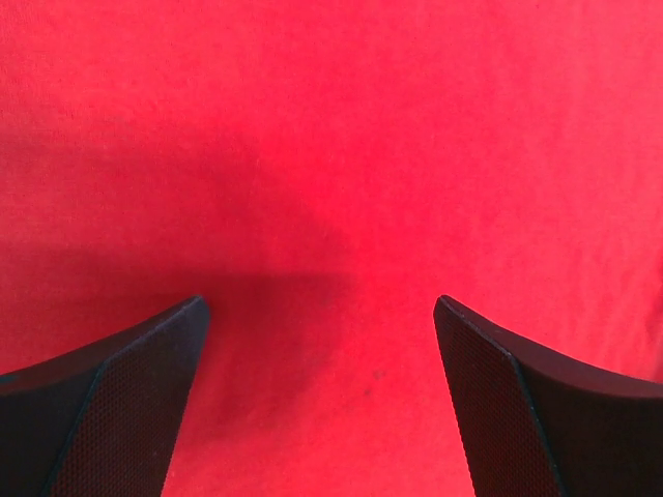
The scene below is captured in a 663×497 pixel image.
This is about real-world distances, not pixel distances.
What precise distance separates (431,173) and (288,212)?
0.230 feet

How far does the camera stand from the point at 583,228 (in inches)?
9.48

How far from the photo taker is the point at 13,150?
11.8 centimetres

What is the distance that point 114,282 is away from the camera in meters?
0.135

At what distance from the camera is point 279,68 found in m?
0.147

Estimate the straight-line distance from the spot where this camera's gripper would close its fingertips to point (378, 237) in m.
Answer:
0.046

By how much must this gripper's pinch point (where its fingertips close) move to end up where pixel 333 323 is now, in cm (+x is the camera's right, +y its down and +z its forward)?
(0.6, 1.1, 2.5)

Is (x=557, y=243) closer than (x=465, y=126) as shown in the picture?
No

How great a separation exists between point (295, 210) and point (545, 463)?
0.116 metres

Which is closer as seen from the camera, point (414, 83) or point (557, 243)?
point (414, 83)

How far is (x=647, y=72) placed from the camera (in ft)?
0.807

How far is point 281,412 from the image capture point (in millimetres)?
170

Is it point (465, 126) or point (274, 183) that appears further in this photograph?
point (465, 126)

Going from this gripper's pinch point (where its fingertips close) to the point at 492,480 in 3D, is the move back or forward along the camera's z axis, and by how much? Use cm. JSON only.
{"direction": "back", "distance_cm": 5.3}

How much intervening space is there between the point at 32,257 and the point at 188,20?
0.090 meters

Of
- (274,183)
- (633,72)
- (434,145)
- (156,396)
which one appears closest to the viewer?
(156,396)

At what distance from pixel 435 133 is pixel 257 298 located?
10.7 cm

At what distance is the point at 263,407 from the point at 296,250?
6.6 cm

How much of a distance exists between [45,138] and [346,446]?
0.556 ft

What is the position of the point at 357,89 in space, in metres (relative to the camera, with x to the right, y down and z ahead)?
(0.009, -0.066, 0.162)

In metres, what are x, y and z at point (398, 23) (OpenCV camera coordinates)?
(0.026, -0.094, 0.164)

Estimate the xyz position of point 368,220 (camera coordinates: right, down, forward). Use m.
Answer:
(0.015, -0.014, 0.174)

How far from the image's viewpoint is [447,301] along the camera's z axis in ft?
0.448

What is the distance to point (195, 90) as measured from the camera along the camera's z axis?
0.136m

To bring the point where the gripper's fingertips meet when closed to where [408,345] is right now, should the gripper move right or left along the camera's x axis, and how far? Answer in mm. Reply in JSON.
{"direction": "right", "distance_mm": 42}

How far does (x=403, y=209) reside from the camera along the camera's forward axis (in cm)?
18.1

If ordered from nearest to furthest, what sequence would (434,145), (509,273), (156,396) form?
(156,396), (434,145), (509,273)
